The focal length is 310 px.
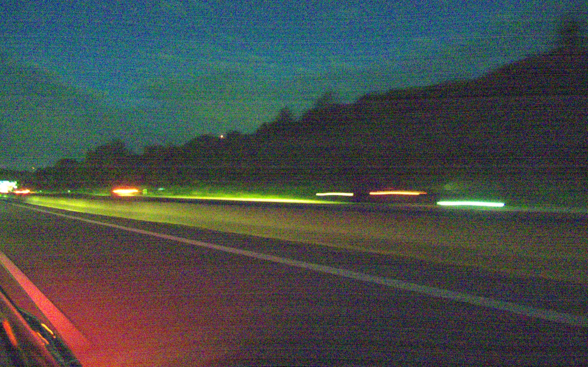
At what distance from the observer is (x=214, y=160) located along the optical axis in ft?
204

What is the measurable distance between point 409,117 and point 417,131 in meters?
4.57

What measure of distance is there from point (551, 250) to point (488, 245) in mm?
824

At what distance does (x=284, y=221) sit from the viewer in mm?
8340

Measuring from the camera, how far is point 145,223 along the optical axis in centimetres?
1244

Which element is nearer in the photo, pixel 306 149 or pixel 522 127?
pixel 522 127

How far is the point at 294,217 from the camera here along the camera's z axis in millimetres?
8147

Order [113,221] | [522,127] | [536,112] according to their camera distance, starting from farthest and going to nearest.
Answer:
[536,112], [522,127], [113,221]

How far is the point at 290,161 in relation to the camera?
43.3 m

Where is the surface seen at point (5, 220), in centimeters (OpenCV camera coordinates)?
(-1384, 180, 1492)

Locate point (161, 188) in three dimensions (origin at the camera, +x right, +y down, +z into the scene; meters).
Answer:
(-21.91, 1.04, 52.33)

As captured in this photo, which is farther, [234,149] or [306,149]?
[234,149]

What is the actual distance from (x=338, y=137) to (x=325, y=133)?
3.86 m

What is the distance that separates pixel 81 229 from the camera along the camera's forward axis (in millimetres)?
11209

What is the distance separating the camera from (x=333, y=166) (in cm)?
3375

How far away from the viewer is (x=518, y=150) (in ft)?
79.4

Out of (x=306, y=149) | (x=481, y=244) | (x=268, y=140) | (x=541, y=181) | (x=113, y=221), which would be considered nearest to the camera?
(x=481, y=244)

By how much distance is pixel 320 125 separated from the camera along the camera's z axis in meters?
49.1

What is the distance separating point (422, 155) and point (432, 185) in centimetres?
1204

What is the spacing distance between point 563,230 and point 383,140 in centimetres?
2715

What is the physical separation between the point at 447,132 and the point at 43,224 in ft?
114

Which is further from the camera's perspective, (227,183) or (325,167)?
(227,183)

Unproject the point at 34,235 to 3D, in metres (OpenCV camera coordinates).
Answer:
(-8.24, 1.65, 9.89)
